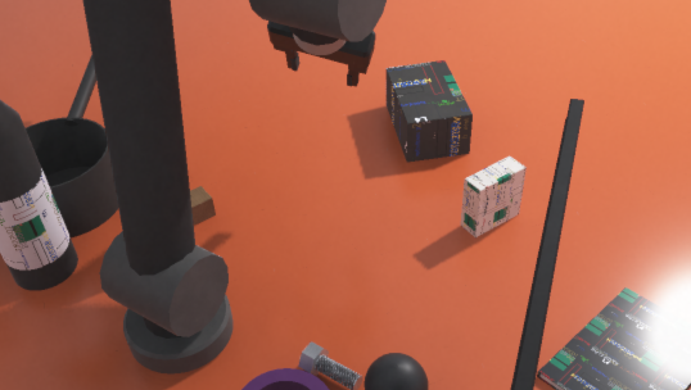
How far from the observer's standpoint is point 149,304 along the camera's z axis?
764 mm

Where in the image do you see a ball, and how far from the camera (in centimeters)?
[396, 385], 73.8 centimeters

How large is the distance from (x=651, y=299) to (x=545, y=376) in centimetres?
18.4

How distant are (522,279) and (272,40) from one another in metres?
0.420

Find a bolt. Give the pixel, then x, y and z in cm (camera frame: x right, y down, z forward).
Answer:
[328, 367], at (-1.9, 19.0, 80.1)

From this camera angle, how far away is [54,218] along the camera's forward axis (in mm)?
903

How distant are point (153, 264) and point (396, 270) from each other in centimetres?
32.5

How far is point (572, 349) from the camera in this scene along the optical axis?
82.5 centimetres

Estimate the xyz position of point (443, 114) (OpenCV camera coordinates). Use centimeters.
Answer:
(14.0, -11.5, 106.7)

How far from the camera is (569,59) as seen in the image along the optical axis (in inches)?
50.99

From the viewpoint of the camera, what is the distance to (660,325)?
846 mm

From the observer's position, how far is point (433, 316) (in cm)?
88.0

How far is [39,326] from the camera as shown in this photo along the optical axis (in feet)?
2.919

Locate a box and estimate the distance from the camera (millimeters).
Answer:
[492, 195], 945 millimeters

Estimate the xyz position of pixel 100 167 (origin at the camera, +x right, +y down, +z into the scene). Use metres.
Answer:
(-0.338, -0.038, 0.990)

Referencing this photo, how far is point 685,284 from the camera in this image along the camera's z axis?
0.904 meters
